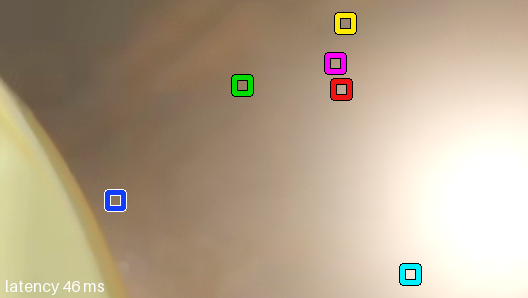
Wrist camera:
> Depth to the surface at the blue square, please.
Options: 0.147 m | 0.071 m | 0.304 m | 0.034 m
0.304 m
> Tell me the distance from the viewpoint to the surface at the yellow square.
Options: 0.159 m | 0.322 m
0.322 m
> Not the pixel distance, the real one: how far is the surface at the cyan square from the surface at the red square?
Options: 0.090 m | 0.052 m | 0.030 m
0.090 m
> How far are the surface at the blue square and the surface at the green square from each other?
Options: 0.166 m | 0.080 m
0.080 m
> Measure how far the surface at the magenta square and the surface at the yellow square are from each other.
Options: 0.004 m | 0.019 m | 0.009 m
0.019 m
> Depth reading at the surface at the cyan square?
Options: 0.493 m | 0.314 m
0.314 m
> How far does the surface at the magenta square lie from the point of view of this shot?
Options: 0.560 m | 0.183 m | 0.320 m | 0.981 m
0.320 m
